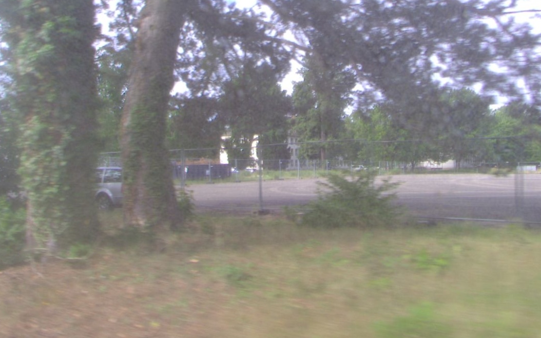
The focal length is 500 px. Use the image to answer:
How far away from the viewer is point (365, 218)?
10639 millimetres

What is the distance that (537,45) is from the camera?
25.9ft

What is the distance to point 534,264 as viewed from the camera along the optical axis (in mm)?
5683

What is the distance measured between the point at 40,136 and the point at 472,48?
6686 mm

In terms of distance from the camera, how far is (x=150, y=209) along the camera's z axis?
8133 millimetres

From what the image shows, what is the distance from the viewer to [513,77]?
26.5 ft

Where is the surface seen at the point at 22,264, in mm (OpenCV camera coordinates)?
(-2954, 1098, 6072)

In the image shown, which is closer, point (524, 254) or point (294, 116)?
point (524, 254)

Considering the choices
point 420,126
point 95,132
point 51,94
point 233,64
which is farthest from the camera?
point 233,64

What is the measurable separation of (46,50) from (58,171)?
1.33 meters

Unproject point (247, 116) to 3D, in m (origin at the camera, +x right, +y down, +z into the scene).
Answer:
(-0.72, -1.59, 16.02)

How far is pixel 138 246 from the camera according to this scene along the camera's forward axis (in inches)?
248

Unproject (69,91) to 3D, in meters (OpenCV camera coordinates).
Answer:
(-2.39, -0.89, 6.05)

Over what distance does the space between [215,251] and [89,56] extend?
2906mm

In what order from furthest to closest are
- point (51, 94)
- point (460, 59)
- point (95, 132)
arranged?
point (460, 59), point (95, 132), point (51, 94)

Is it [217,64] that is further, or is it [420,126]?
[217,64]

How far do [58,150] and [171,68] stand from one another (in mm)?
3462

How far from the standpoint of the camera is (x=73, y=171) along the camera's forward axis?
6.05 meters

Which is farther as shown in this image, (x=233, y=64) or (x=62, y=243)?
(x=233, y=64)

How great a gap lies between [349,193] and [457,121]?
9.08 feet

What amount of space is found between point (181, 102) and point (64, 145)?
9.85m

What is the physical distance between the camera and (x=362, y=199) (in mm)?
11244

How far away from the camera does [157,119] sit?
848 cm
